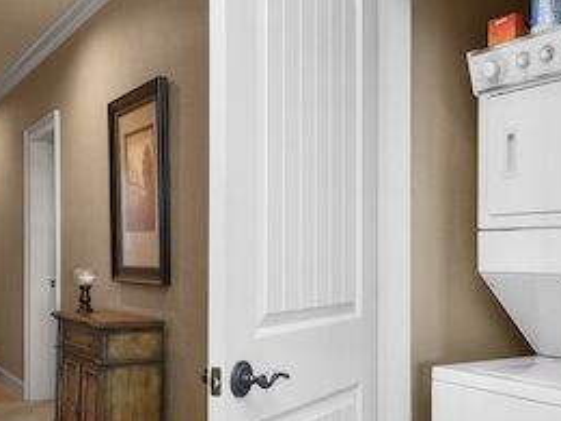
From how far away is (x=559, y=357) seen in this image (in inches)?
87.1

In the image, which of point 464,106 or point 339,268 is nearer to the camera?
point 339,268

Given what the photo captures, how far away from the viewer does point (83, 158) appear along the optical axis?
4718 mm

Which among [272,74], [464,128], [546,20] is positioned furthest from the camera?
[464,128]

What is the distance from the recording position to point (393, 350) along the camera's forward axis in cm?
208

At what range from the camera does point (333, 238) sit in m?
1.85

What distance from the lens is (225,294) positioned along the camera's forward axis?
145cm

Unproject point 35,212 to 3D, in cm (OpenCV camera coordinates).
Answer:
(-193, 3, 608)

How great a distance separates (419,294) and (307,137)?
0.71 meters

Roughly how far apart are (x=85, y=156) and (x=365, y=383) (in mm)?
3145

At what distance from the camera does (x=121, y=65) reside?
13.4ft

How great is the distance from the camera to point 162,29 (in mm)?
3584

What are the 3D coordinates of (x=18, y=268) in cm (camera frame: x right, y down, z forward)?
(-214, 50, 628)

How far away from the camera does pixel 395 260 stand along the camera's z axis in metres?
2.10

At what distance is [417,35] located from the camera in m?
2.25

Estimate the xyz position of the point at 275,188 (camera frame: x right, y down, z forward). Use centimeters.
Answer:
(-1, -4, 162)

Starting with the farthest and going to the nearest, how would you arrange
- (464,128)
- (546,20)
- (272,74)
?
(464,128) → (546,20) → (272,74)

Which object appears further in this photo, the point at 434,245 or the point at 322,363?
the point at 434,245

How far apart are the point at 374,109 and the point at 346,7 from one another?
0.28 metres

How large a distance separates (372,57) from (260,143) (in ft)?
2.07

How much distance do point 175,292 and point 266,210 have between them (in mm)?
1895

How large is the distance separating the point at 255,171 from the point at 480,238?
84 centimetres
